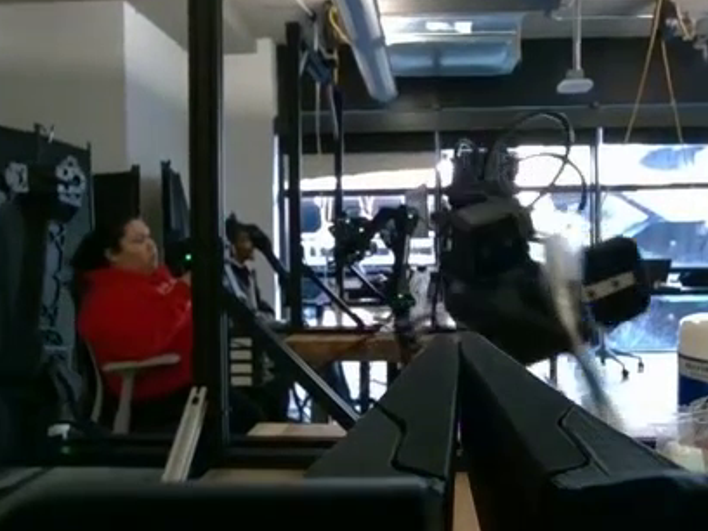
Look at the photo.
Camera-to-pixel (526, 75) range? Roughly is fine. Don't use digits.
Answer: four hundred twenty-one centimetres
Camera-to-pixel (349, 464) range? Roughly is fine. Don't use digits.
Answer: six centimetres
Camera-to-pixel (365, 16) range? Roughly is fine. Don't use digits.
Answer: two hundred eighty-six centimetres
